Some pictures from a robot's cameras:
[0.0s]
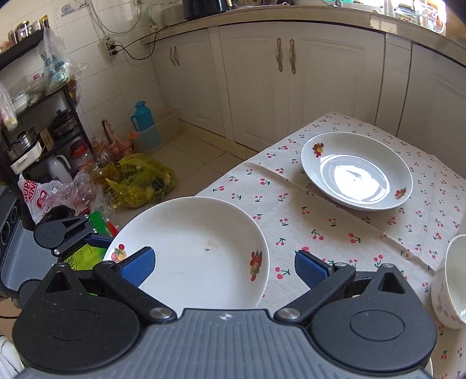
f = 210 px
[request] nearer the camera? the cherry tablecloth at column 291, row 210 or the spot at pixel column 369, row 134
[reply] The cherry tablecloth at column 291, row 210
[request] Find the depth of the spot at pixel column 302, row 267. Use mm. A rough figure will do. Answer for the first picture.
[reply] About 119 millimetres
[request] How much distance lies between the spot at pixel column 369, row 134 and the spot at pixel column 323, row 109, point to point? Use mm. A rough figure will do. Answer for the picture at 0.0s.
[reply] About 391 millimetres
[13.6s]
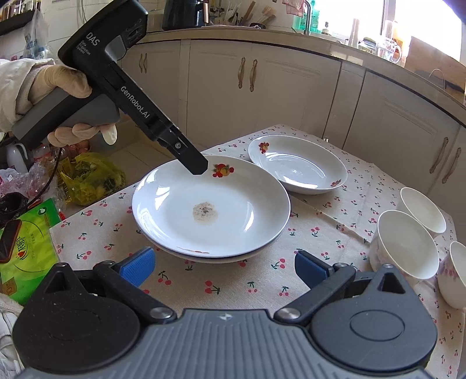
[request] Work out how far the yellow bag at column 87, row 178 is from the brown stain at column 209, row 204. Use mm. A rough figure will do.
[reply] About 1004 millimetres
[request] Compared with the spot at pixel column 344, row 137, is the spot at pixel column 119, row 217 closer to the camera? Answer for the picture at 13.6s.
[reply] Yep
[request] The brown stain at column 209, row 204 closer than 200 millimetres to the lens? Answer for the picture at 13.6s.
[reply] Nope
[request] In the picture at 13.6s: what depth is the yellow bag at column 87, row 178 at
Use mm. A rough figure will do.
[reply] About 977 millimetres
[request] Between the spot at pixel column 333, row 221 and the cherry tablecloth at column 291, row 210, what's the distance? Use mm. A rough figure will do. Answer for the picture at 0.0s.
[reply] About 56 millimetres
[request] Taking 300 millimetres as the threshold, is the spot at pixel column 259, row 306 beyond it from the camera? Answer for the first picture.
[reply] Nope
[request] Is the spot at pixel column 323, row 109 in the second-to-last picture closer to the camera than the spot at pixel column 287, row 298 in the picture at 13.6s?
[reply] Nope
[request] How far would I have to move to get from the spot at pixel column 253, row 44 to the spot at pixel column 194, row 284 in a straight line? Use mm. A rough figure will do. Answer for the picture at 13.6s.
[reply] About 882 millimetres
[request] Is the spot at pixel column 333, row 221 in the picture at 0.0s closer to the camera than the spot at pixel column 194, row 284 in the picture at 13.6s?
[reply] Nope
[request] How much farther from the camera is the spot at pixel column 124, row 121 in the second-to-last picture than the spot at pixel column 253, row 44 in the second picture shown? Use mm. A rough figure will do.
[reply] 809 millimetres
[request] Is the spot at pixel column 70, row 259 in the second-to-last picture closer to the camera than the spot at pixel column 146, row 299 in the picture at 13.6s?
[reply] Nope
